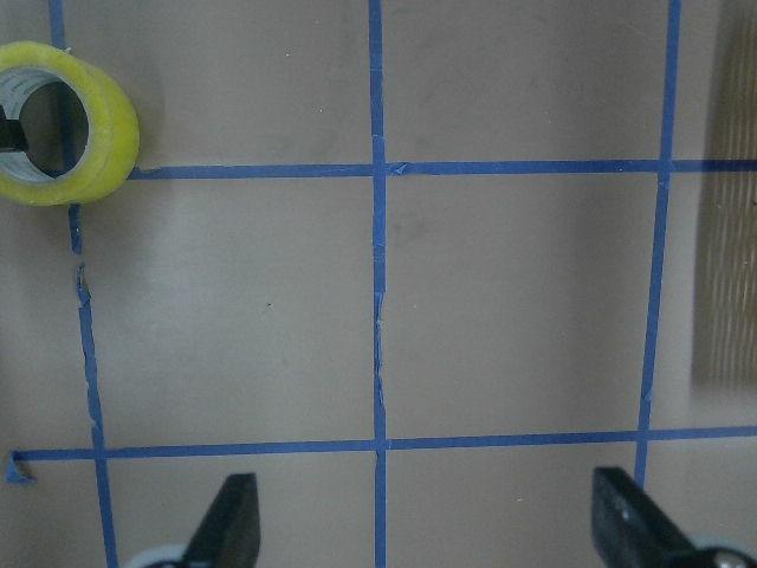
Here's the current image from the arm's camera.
Q1. How far is the translucent yellow packing-tape roll seen at (32, 65) from the end effector fingertips in centimetres? Return JSON.
A1. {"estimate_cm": 39.1}

